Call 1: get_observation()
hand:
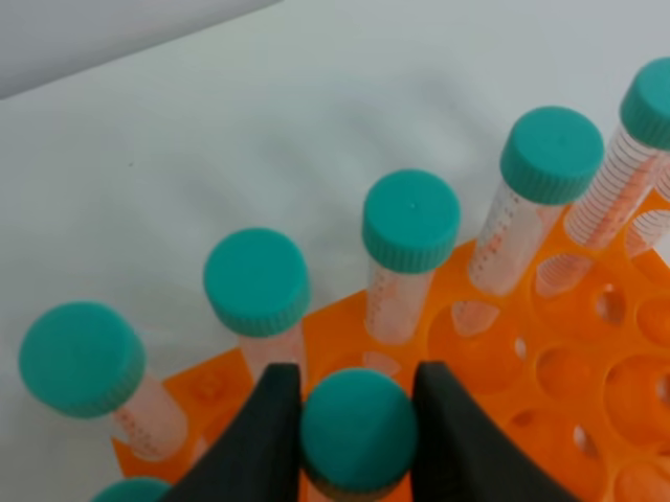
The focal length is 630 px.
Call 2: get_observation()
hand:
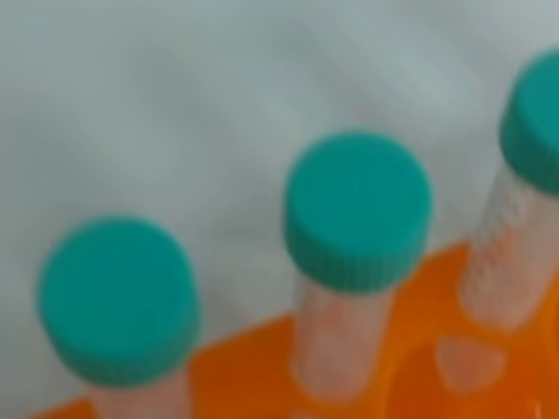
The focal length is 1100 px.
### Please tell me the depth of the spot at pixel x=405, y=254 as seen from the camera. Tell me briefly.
Approximately 0.151 m.

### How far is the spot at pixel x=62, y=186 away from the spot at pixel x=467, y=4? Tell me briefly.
Around 0.134 m.

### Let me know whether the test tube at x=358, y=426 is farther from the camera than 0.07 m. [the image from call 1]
Yes

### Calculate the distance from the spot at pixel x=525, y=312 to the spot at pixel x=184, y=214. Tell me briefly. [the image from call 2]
My estimate is 0.115 m.

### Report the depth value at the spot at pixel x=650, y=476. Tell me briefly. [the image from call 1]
Close to 0.179 m.

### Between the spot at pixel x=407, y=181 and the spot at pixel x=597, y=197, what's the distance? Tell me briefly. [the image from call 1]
About 0.078 m, straight-line.

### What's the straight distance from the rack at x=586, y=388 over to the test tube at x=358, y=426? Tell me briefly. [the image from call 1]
roughly 0.107 m

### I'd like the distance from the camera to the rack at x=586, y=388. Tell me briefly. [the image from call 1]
0.187 m or so.

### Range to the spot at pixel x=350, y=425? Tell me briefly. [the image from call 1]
About 0.105 m.

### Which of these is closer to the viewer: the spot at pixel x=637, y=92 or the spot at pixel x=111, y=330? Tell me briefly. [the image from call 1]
The spot at pixel x=111, y=330, by the look of it.

